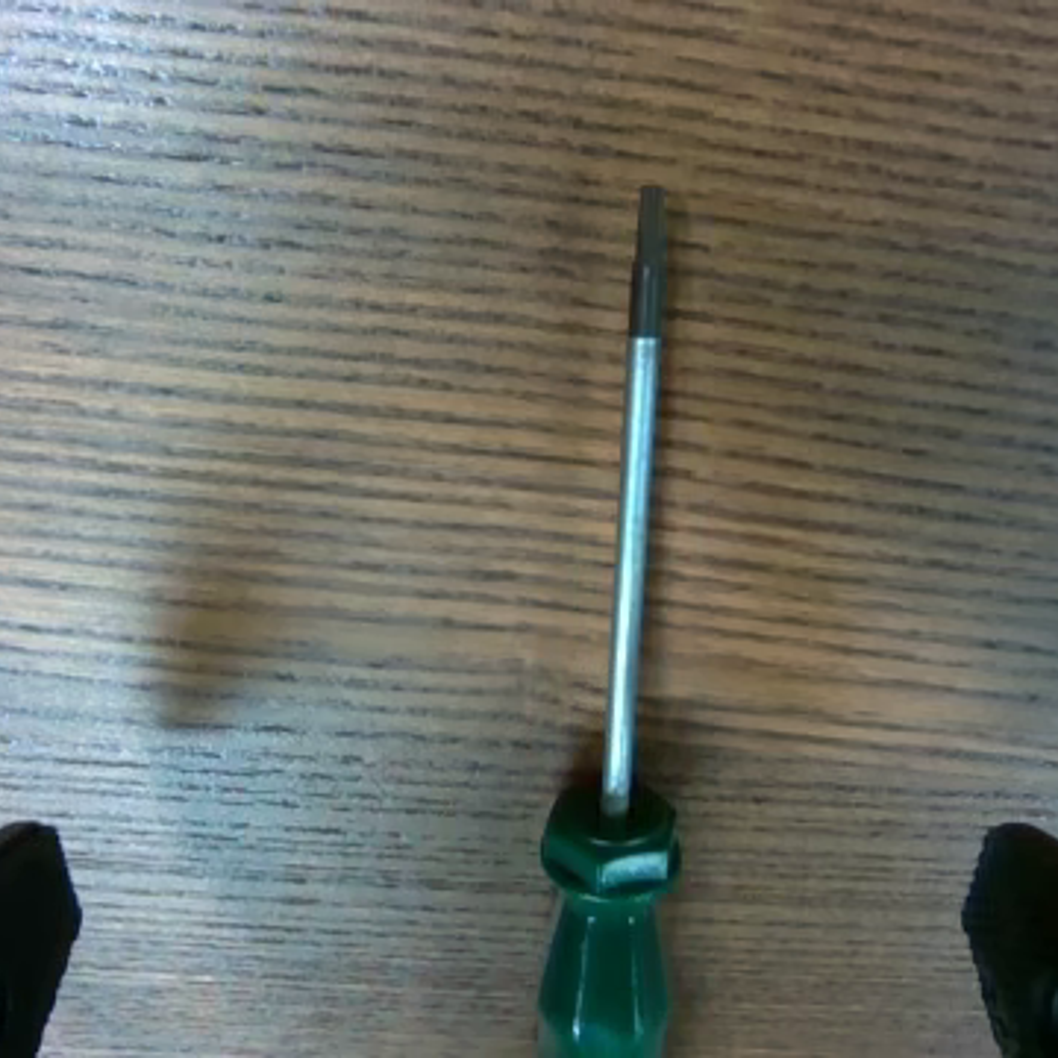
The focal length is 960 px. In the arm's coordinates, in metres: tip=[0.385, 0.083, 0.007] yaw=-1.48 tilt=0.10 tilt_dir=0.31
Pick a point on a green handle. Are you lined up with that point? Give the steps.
Green handle: pixel (609, 947)
Where the gripper would land: (524, 757)
Error right in the image ≈ 0.010 m
Error up in the image ≈ -0.016 m
Image right, in the arm's axes = (cos(yaw), sin(yaw)) = (cos(-1.48), sin(-1.48)) = (0.091, -0.996)
Image up, in the arm's axes = (-sin(yaw), cos(yaw)) = (0.996, 0.091)
Move = error right × image right + error up × image up = 0.010 × (0.091, -0.996) + (-0.016) × (0.996, 0.091) = (-0.015, -0.011) m
Target = tip + move = (0.385, 0.083) + (-0.015, -0.011) = (0.370, 0.072) m
Distance to move = √((-0.015)² + (-0.011)²) = 0.019 m
Lined up (within 0.02 m)? 0.019 < 0.02, so yes
